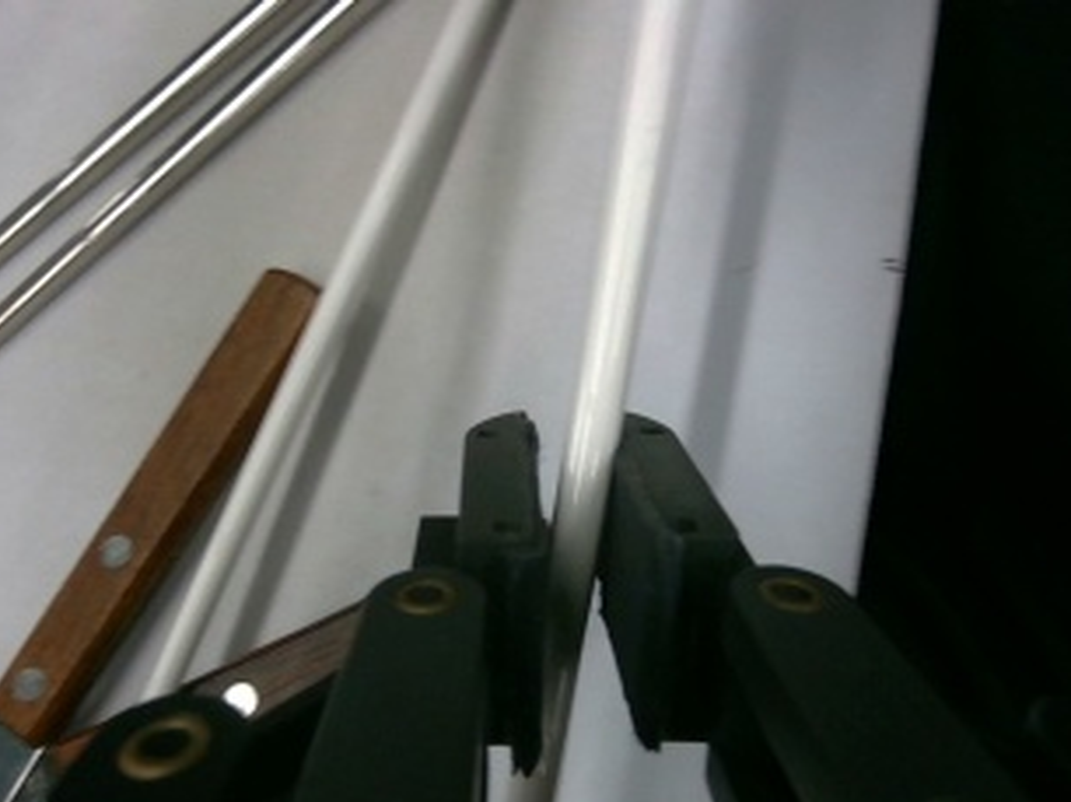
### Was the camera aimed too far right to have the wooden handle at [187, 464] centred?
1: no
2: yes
2

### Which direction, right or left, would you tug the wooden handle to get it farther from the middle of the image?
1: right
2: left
2

